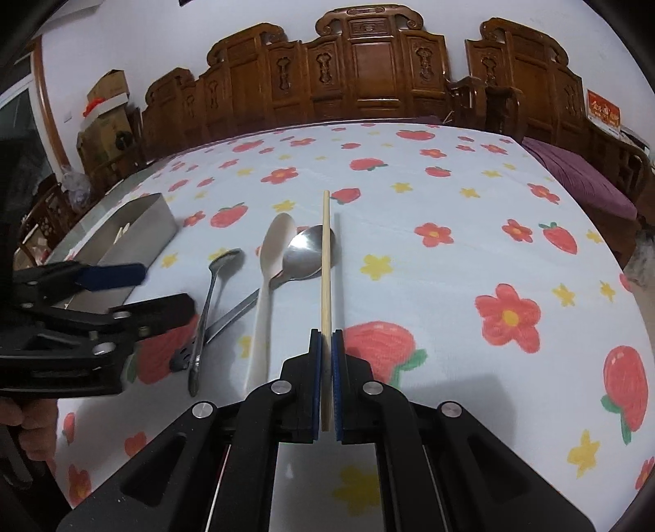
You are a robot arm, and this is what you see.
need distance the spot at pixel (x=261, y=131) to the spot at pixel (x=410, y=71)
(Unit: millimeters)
810 millimetres
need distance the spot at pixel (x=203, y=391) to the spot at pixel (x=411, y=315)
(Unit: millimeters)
143 millimetres
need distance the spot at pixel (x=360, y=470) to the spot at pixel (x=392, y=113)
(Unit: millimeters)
1249 millimetres
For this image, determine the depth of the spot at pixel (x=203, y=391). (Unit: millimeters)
136 millimetres
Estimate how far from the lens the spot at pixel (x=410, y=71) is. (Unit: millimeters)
822 millimetres
